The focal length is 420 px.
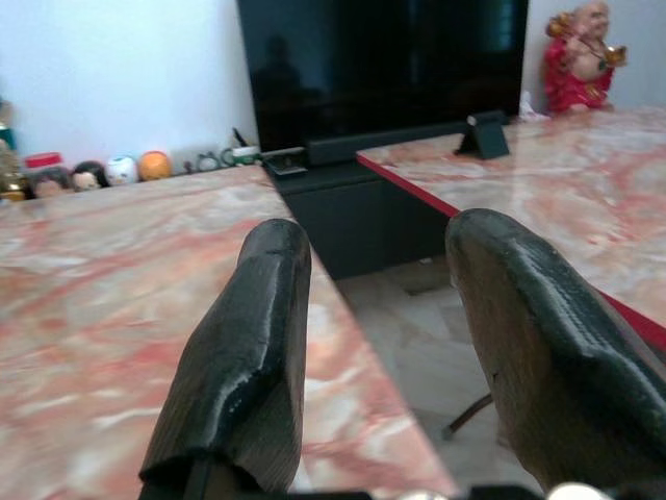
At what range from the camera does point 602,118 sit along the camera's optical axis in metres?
1.014

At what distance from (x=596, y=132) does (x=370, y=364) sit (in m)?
0.871

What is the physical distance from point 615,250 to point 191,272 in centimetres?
46.0

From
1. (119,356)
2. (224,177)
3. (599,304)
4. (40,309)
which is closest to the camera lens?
(599,304)

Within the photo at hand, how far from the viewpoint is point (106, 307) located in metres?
0.427

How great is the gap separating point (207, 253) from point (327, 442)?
0.332 meters

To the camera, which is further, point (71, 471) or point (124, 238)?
point (124, 238)

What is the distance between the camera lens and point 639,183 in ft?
1.946

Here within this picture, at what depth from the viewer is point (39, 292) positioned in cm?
47.4

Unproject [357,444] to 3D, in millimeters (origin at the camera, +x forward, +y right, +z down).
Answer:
(254, 15, 117)

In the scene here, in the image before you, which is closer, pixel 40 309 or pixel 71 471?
pixel 71 471

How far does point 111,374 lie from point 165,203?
18.77 inches

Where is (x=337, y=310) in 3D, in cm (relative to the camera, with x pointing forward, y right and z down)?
(38.1, 0.5, 5.5)

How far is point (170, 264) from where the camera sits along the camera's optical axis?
20.01 inches

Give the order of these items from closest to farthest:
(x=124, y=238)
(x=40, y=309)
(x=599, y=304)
(x=599, y=304) < (x=40, y=309) < (x=124, y=238)

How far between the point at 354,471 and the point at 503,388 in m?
0.190

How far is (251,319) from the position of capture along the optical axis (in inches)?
2.41

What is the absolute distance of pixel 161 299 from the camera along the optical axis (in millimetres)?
432

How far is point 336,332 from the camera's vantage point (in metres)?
0.353

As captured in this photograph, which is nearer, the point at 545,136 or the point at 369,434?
the point at 369,434

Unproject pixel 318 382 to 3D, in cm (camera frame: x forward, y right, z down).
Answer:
(30.4, -1.0, 9.6)

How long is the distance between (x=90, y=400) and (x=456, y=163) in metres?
0.693

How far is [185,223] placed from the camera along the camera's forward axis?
0.638 m
